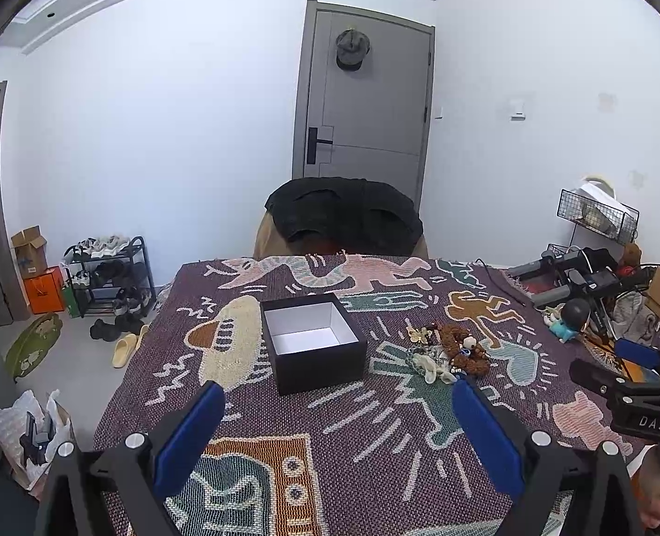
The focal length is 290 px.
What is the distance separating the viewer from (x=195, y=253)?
1796 millimetres

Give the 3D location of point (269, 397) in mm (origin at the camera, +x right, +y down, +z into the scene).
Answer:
(-70, 144, 293)

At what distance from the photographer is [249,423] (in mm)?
256

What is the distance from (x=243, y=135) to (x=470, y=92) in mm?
1346

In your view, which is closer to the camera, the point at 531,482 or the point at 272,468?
the point at 531,482

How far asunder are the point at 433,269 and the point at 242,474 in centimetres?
58.8

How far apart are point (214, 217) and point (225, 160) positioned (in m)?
0.38

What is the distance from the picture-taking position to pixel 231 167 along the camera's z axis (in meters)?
1.63

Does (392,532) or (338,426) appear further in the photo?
(338,426)

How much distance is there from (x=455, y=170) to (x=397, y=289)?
127.5 cm

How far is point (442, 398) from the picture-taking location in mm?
299

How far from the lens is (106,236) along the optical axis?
5.099 feet

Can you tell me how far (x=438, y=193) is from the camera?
170.6cm

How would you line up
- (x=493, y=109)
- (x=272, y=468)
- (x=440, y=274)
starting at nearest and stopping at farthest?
(x=272, y=468) → (x=440, y=274) → (x=493, y=109)

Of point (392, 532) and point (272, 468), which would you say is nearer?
point (392, 532)

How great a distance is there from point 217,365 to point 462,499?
322 millimetres

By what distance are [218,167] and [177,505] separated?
1.77 meters

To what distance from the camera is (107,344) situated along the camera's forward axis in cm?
131.4

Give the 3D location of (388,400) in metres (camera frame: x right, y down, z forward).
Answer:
(0.067, 0.151, 0.297)

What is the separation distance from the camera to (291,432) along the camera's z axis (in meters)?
0.25

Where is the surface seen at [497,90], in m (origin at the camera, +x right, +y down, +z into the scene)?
(0.813, -0.917, 1.040)

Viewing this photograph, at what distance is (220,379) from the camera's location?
0.31m

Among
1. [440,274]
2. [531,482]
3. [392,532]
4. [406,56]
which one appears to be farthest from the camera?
[406,56]
